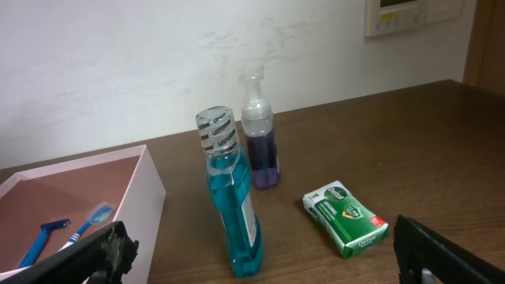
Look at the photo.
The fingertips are 17.6 centimeters off the table.
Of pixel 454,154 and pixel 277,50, pixel 454,154 is lower.
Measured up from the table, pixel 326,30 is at 17.1 centimeters.
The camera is 25.1 centimeters above the table.
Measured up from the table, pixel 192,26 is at 22.6 centimeters.
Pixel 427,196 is 0.0 centimeters above the table.
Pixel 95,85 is 14.6 centimeters above the table.
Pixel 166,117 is 4.2 centimeters above the table.
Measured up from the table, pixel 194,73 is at 13.1 centimeters.
